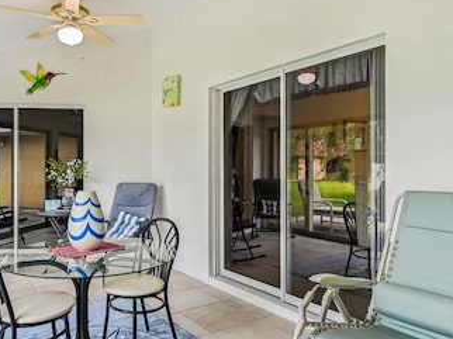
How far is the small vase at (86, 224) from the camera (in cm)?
270.1
